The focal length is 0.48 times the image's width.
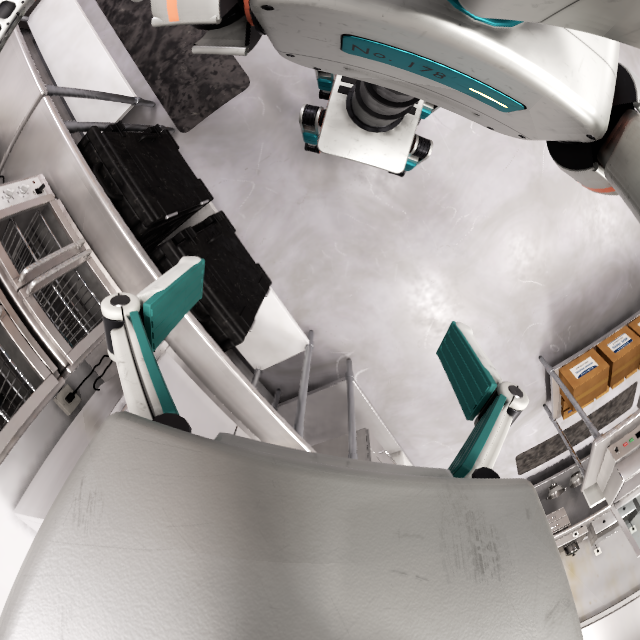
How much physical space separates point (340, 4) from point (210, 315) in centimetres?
97.9

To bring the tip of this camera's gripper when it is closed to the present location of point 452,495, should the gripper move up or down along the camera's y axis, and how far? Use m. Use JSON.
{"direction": "down", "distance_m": 0.041}

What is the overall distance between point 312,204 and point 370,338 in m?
0.882

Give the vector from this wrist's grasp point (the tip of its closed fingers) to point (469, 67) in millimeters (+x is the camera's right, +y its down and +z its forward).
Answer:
(137, -233, 28)

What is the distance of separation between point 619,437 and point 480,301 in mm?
1283

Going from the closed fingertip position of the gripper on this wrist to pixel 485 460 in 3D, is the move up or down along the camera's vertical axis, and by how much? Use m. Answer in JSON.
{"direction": "down", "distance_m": 0.055}

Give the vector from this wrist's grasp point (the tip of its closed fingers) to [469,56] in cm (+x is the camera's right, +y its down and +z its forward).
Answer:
(12.6, -22.3, 0.7)

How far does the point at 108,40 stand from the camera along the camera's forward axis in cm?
99.3

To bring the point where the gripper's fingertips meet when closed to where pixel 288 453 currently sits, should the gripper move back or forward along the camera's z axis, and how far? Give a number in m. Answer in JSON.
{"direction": "back", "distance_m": 0.114}

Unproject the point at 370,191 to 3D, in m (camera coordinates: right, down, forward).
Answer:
(0.259, -0.658, 1.481)

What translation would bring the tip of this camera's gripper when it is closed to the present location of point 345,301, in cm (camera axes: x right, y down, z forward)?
(14.4, -10.1, 162.3)

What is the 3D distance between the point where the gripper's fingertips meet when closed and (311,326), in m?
1.717

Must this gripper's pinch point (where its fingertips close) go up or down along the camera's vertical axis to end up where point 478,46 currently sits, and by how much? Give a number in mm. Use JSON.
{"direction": "up", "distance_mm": 222}

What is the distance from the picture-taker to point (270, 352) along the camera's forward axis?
1.777 metres

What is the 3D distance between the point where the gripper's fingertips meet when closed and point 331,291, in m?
1.605

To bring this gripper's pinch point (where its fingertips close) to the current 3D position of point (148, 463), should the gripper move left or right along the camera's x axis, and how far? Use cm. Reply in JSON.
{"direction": "left", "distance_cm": 3.3}

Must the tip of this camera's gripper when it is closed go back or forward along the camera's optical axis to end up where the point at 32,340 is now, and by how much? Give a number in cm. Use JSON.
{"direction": "forward", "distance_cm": 29.4}

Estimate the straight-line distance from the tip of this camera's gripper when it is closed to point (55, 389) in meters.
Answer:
0.677

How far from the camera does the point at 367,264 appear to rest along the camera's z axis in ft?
5.504

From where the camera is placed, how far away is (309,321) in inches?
73.68
